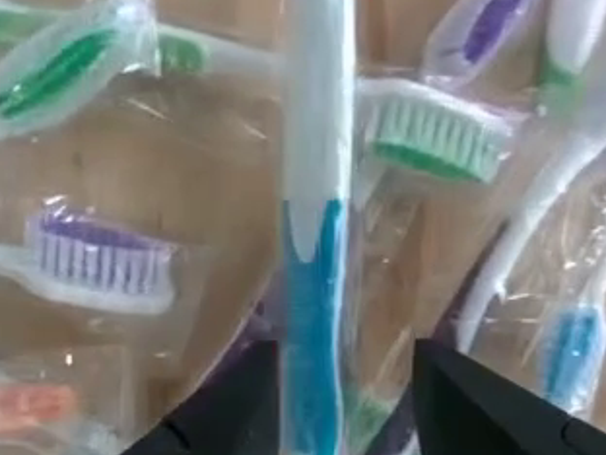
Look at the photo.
the surface at (432, 238) camera depth: 14 centimeters
the surface at (517, 2) z distance from camera: 14 centimeters
more distant of the surface at (237, 251) / the surface at (16, 88): the surface at (237, 251)
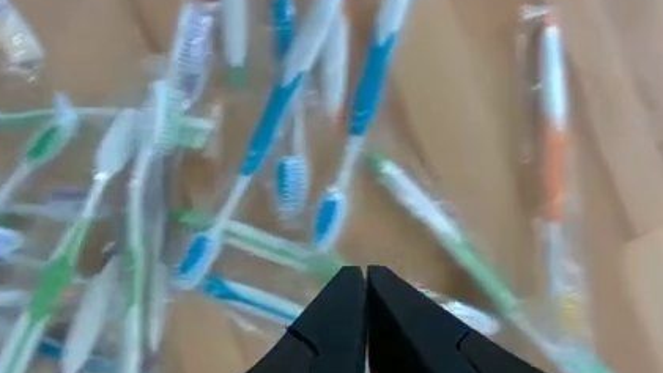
the surface at (200, 172) camera depth: 27 centimeters
the surface at (7, 162) z distance from camera: 26 centimeters
